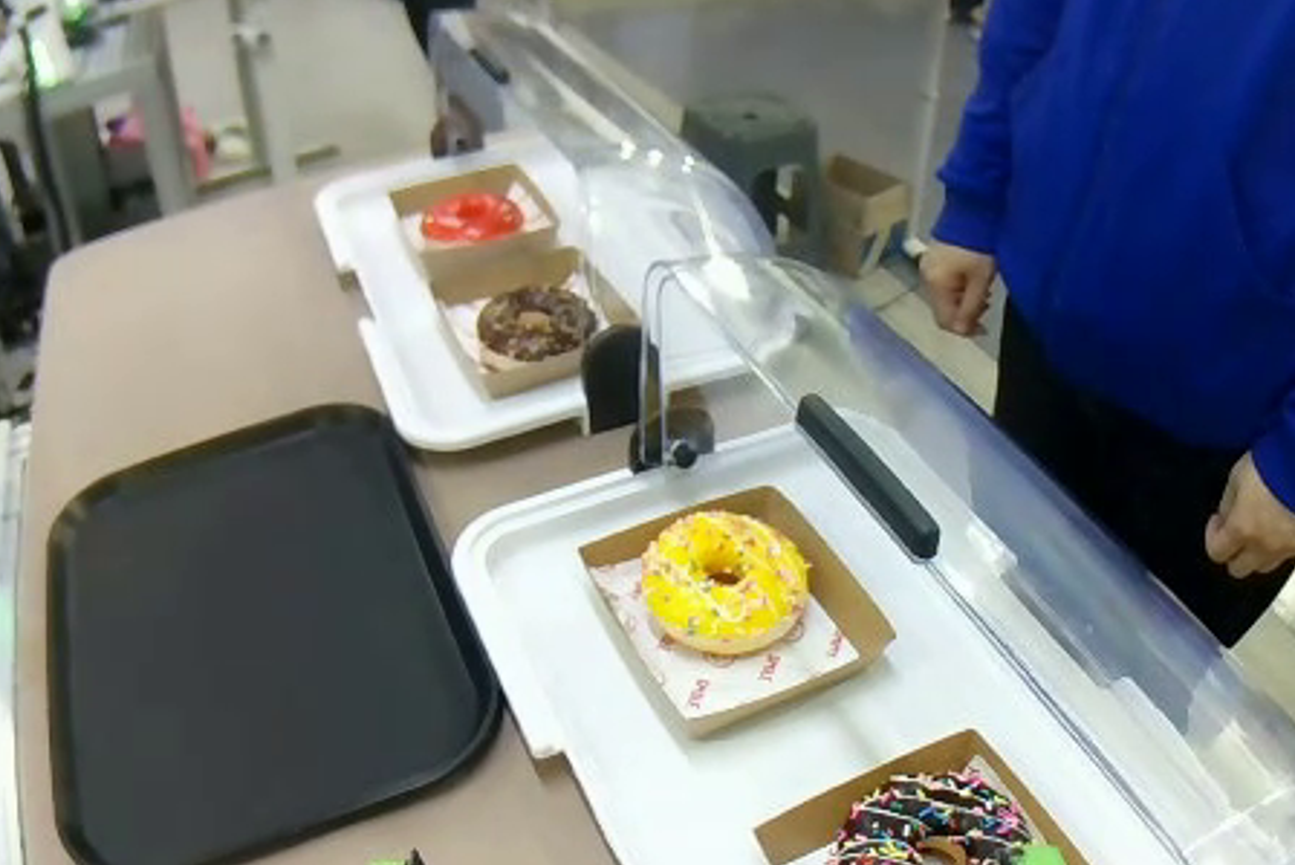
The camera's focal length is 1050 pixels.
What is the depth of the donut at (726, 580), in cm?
58.9
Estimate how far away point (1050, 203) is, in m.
0.707
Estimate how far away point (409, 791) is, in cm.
50.1
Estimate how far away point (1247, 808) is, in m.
0.351
